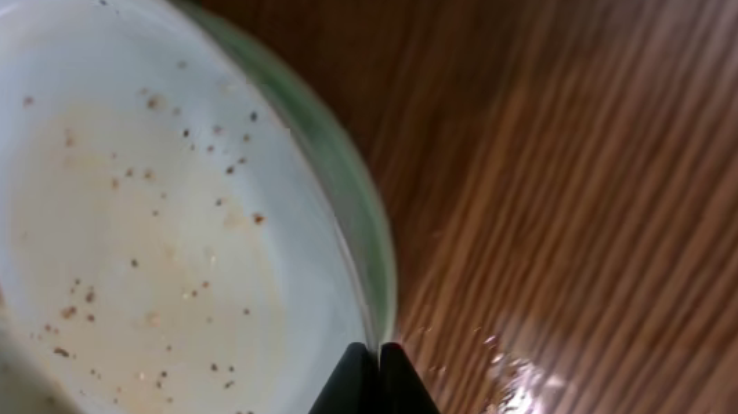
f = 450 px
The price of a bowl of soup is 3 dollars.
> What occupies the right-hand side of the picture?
A brown wooden surface with visible grain occupies the right-hand side.
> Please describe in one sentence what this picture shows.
The picture shows a white plate with brown specks resting over a pale green one on a brown wooden surface, with the dark tips of a gripper at the bottom edge.
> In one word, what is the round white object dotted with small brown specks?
Plate
> What's the camera's distance to point (214, 180)? Reply in plain English.
Depth: 15.3 cm.
> Where along the depth axis is the top plate at (118, 214), counting from the camera? Reply in plain English.
Maybe 16.2 cm.
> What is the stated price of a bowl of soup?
The stated price of a bowl of soup is 3 dollars.
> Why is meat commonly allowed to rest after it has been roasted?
Meat is rested after roasting so that it retains more of its juices when it is carved.
> In terms of distance to the camera, which is greater: point (174, 337) or point (329, 217)? Reply in plain English.
Farther: point (174, 337)
